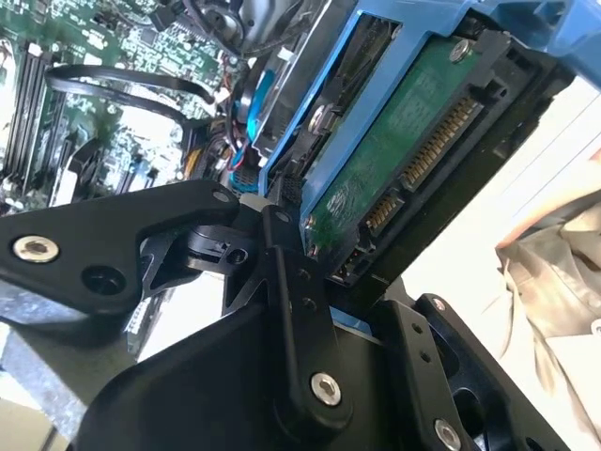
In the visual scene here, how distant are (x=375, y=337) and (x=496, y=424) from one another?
3.3 cm

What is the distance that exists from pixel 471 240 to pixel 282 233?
440mm

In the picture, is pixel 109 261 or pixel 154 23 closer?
pixel 109 261

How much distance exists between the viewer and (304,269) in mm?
93

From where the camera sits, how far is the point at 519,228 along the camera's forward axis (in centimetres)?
56.9

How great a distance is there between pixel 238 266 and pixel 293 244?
0.02 m

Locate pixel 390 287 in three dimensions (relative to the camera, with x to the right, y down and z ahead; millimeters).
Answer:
(28, 19, 116)

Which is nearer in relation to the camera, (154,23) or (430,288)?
(154,23)

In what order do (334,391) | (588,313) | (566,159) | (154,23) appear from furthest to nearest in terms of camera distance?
(588,313) > (566,159) > (154,23) > (334,391)

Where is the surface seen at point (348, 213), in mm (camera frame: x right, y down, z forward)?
(15, -3, 110)

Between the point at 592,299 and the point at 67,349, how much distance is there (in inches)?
29.58

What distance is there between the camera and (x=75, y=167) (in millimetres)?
310

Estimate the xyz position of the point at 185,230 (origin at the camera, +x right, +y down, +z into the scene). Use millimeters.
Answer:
(-30, 2, 98)

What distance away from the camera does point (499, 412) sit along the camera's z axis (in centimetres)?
8.7

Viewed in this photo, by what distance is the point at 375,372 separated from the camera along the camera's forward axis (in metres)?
0.08

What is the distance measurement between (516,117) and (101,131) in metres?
0.38

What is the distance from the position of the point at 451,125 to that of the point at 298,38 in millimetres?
179

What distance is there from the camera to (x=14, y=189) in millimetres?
376

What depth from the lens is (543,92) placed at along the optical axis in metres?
0.08

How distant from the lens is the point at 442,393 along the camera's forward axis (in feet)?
0.26

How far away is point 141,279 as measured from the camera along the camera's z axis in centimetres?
7.1

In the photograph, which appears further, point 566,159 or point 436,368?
point 566,159

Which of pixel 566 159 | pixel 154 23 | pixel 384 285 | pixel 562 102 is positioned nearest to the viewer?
pixel 384 285
